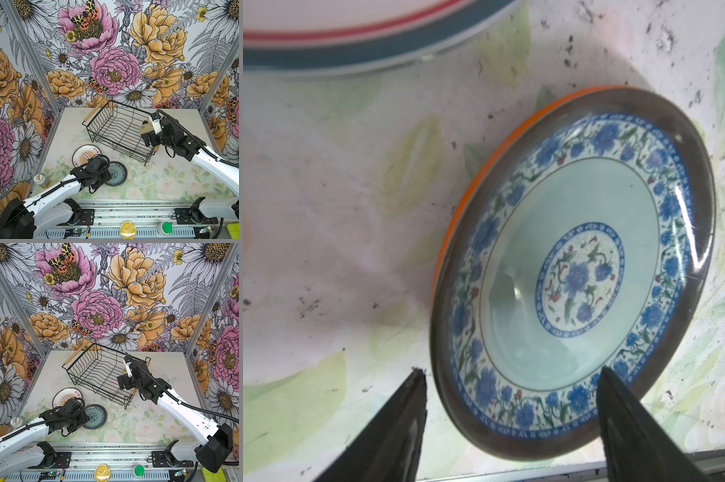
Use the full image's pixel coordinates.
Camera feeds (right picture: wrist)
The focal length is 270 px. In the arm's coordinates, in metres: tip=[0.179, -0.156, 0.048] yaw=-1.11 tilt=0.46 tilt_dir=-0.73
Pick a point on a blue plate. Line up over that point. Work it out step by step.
Blue plate: pixel (572, 267)
Spot straight below the gripper: (491, 353)
Gap right in the image ~ 0.041 m
Gap up in the image ~ 0.026 m
Image right, in the arm's axes = (cos(yaw), sin(yaw)) = (cos(-1.11), sin(-1.11)) = (0.445, -0.896)
Image up, in the arm's axes = (-sin(yaw), cos(yaw)) = (0.896, 0.445)
Move = gap right * image right + gap up * image up = 0.041 * (0.445, -0.896) + 0.026 * (0.896, 0.445) = (0.042, -0.025) m
New position = tip + move = (0.179, -0.156) + (0.042, -0.025) = (0.221, -0.181) m
Length of the move = sqrt(0.042**2 + (-0.025)**2) = 0.049 m
Lined up before the move (within 0.02 m)? 0.049 >= 0.02, so no
